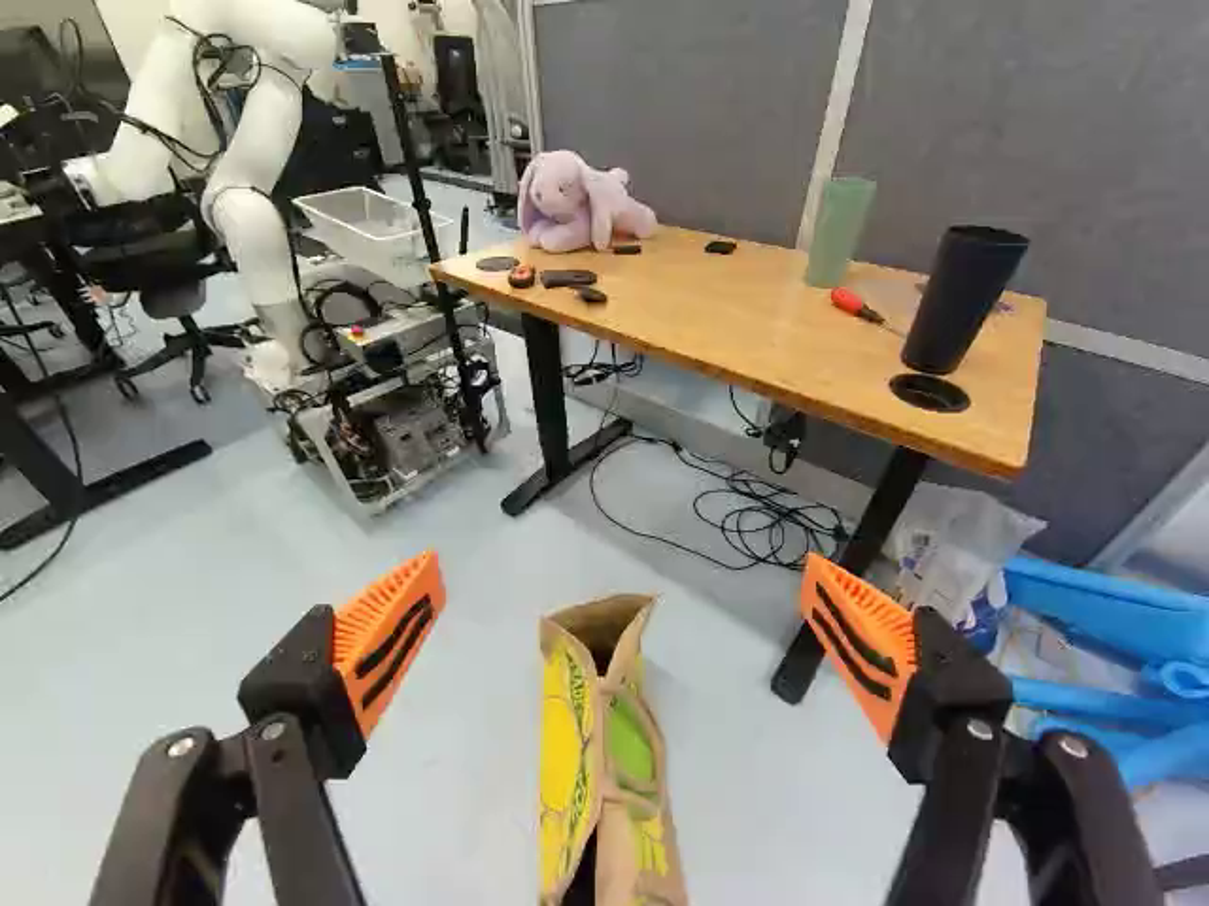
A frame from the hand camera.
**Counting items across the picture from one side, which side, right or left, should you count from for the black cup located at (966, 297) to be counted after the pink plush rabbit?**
Left

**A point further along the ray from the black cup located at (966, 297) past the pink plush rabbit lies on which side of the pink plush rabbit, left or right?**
Left

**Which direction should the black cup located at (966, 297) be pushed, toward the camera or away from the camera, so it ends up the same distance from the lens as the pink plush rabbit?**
Away from the camera

